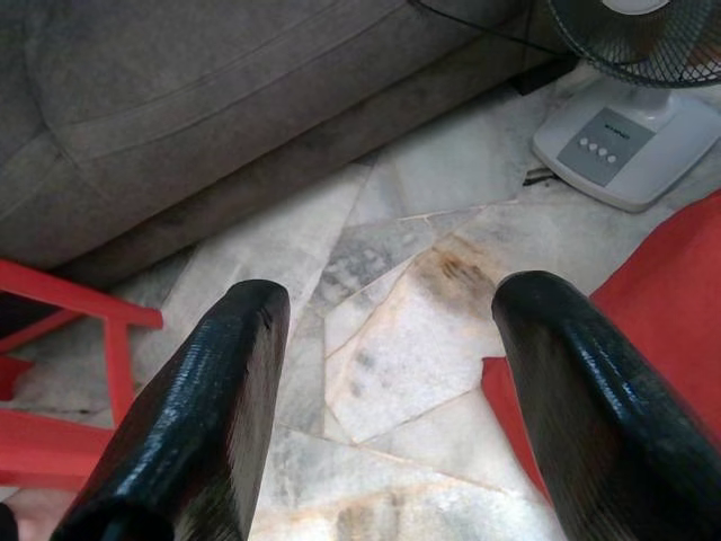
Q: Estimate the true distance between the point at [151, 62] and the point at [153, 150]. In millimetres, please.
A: 110 millimetres
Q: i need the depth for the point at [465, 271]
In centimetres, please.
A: 78.0 centimetres
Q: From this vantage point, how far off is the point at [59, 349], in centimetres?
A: 91.8 centimetres
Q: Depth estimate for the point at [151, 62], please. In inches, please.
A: 22.3 inches
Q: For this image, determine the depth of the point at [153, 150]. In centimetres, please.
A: 61.4 centimetres
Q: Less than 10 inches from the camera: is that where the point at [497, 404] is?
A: no
